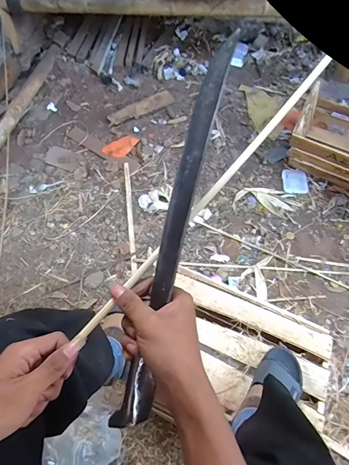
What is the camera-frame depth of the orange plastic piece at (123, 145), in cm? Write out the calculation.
Edges: (104, 154), (138, 138)
Actual size across the line of sight ≈ 21.4 cm
Apparent size = √((138 - 104)² + (154 - 138)²) = 38 px
Focal length ≈ 330 px
Depth = focal length × actual size / apparent size = 330 × 21.4 / 38 = 185.8 cm
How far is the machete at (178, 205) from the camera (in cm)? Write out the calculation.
Edges: (233, 32), (125, 426)
Actual size across the line of sight ≈ 40.8 cm
Apparent size = √((233 - 125)² + (426 - 32)²) = 409 px
Depth = focal length × actual size / apparent size = 330 × 40.8 / 409 = 32.9 cm
